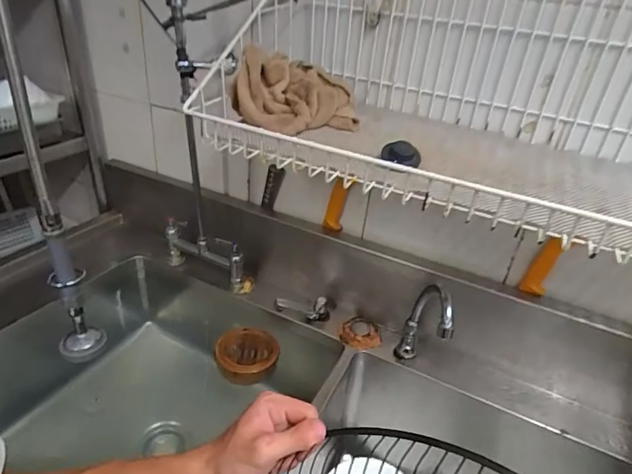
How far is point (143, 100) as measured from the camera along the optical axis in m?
1.078

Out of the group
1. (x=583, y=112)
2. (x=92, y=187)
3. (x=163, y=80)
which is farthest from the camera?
(x=92, y=187)

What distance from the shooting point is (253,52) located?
679 millimetres

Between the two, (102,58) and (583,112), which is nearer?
(583,112)

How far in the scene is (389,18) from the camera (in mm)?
734

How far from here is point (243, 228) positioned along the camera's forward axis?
103.5cm

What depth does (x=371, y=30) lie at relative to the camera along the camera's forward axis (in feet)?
2.547

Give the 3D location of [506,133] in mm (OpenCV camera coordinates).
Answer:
(320, -175, 713)

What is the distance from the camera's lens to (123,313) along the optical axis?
1.234 meters

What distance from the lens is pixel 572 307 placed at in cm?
79.3

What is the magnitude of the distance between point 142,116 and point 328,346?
755 millimetres

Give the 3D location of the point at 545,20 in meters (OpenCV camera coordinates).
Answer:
(0.338, -0.318, 0.623)

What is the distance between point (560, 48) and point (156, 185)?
93.5cm

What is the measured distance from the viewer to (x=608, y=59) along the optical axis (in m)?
0.612

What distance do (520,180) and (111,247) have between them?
1.162 m

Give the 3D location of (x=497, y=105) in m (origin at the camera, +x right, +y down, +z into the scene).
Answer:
(0.302, -0.219, 0.706)

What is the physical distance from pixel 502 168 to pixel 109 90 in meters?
1.010

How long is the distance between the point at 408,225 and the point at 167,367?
711 millimetres

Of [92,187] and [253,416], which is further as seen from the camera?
[92,187]

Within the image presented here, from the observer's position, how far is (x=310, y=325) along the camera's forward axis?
955mm

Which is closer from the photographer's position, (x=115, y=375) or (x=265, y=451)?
(x=265, y=451)

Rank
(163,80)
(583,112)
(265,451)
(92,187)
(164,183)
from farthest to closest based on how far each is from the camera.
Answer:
(92,187) > (164,183) > (163,80) > (583,112) > (265,451)

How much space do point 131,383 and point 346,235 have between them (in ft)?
2.179
